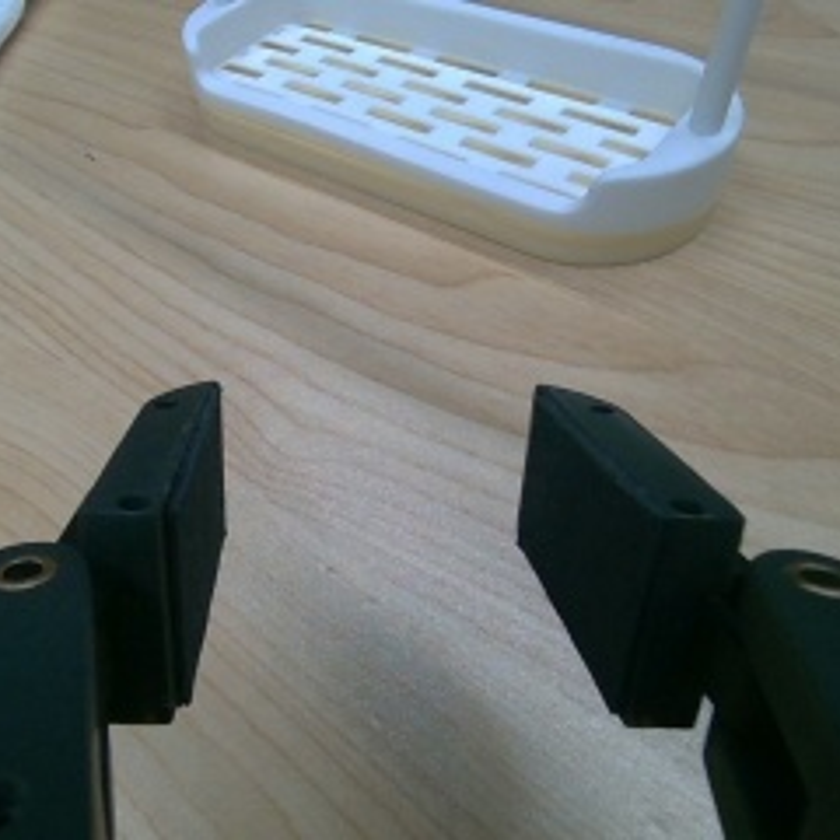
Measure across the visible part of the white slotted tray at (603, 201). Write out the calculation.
Real span ≈ 14.1 cm
Edge pixels: (225, 133), (740, 133)
Apparent span = 740 − 225 = 515 px
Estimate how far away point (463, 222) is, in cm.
19.9
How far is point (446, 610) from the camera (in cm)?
13.7
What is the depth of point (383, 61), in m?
0.235
